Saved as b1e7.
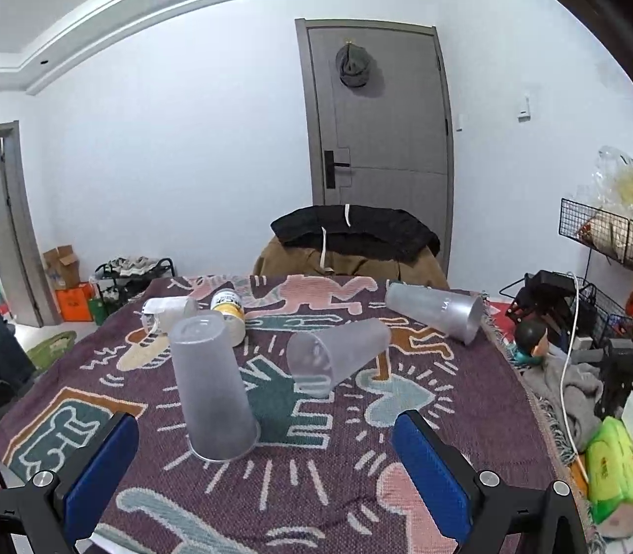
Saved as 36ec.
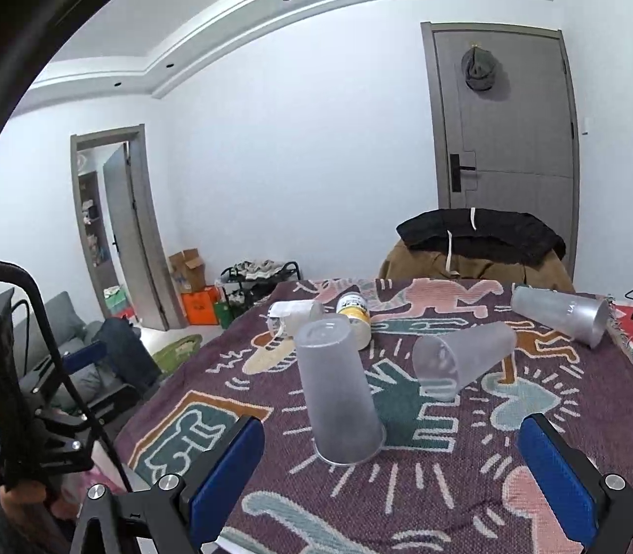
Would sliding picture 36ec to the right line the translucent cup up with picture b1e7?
No.
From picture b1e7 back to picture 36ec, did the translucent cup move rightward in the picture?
Yes.
